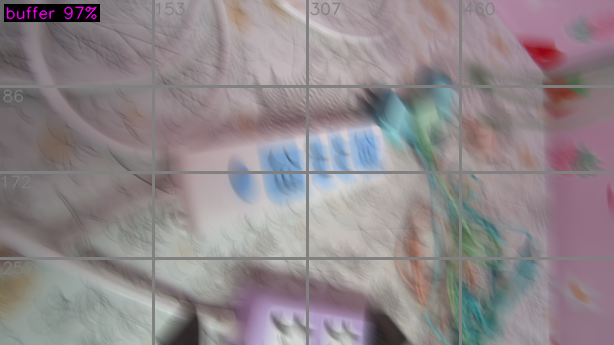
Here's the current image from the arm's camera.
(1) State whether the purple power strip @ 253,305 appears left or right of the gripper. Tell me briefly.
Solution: Left for the purple power strip @ 253,305.
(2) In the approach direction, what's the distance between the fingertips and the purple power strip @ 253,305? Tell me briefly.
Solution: 0.059 metres.
